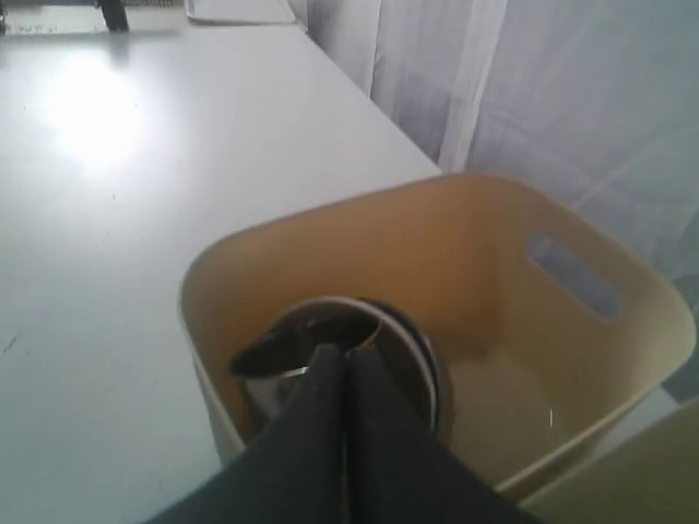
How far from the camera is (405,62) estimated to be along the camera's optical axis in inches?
32.73

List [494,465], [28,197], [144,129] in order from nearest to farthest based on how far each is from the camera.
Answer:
[494,465], [28,197], [144,129]

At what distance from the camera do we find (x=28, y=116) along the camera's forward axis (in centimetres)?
66.6

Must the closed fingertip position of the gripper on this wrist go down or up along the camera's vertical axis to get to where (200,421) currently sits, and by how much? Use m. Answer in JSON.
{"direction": "down", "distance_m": 0.090}

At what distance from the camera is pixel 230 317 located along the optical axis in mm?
314

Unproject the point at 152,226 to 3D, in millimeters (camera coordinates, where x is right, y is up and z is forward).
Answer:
(-187, 12, 516)

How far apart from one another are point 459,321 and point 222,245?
22.7 cm

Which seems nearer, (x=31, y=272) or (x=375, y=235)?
(x=375, y=235)

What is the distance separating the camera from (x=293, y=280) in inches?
13.65

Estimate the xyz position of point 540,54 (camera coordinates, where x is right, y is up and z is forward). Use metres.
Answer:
(0.205, 0.199, 0.582)

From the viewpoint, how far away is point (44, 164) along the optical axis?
585 mm

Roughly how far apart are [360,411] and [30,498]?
32.1cm

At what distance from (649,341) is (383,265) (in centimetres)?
17.0

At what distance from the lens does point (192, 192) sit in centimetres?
56.4

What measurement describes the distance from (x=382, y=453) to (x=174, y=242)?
0.457 meters

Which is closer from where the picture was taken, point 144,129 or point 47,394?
point 47,394

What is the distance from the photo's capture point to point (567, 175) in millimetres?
586

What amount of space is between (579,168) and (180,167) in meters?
0.429

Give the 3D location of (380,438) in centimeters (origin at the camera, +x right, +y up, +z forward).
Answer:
(0.5, -2.9, 8.0)

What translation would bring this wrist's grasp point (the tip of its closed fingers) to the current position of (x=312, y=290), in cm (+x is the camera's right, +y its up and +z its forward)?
(-2.3, -0.3, 23.9)

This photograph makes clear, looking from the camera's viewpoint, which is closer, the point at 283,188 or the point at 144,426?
the point at 144,426

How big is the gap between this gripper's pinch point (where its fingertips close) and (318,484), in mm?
53

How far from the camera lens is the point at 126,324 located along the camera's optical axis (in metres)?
0.420

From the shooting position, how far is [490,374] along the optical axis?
1.355 ft

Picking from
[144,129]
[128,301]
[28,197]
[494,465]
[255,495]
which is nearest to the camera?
[255,495]

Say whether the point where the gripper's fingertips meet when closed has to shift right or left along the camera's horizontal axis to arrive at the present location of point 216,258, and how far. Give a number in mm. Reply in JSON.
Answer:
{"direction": "left", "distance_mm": 73}

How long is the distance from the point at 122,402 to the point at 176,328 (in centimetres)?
6.9
